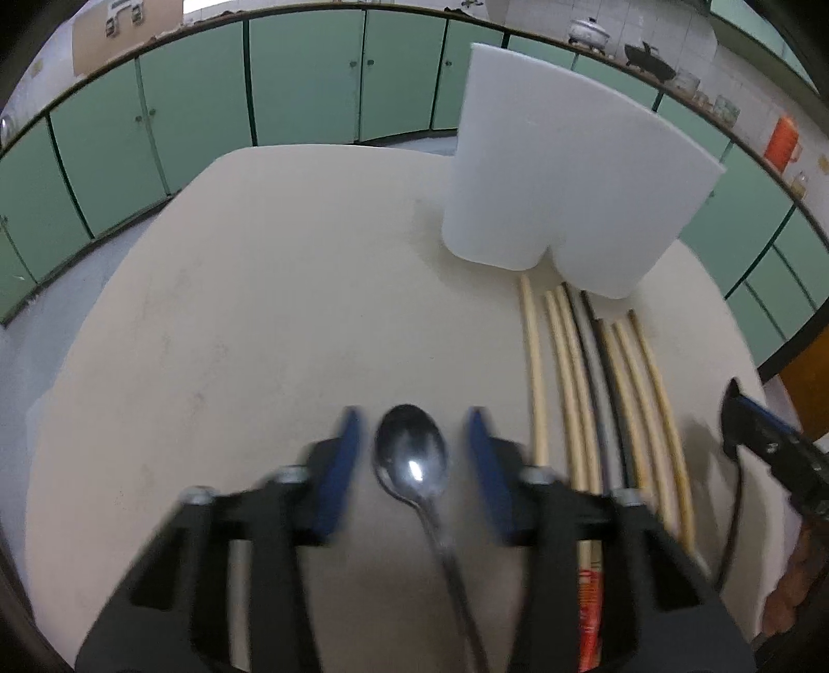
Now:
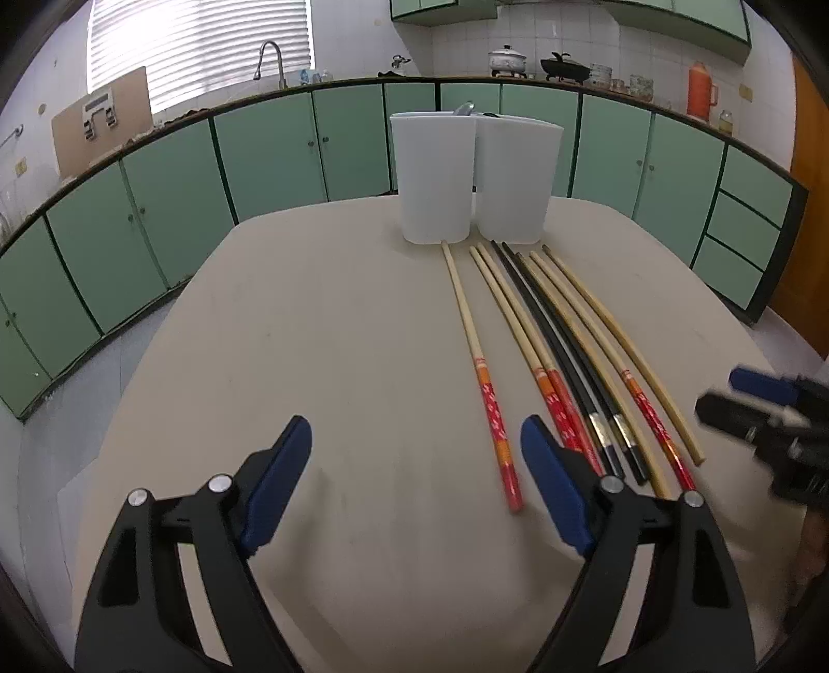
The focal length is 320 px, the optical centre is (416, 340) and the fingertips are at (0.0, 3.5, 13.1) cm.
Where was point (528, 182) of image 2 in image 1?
[647, 219]
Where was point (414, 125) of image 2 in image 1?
[504, 67]
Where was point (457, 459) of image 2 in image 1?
out of view
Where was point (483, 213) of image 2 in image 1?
[567, 237]
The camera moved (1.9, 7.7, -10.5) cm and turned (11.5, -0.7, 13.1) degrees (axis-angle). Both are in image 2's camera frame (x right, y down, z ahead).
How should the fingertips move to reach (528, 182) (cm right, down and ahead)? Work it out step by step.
In image 1: (647, 219)
Lens distortion: too large to triangulate
Estimated depth ~ 24.3 cm
Right of the camera ~ 9.8 cm
Down from the camera ~ -13.9 cm
From the fingertips = (right, down, depth) - fingertips = (9.8, -13.9, 24.3) - (0.0, 3.5, 13.1) = (9.8, -17.4, 11.2) cm
Between the fingers? no
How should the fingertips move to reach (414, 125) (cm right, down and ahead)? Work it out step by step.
In image 1: (504, 67)
Lens distortion: too large to triangulate
Estimated depth ~ 20.7 cm
Right of the camera ~ -0.2 cm
Down from the camera ~ -16.7 cm
From the fingertips = (right, down, depth) - fingertips = (-0.2, -16.7, 20.7) - (0.0, 3.5, 13.1) = (-0.2, -20.2, 7.6) cm
Between the fingers? no
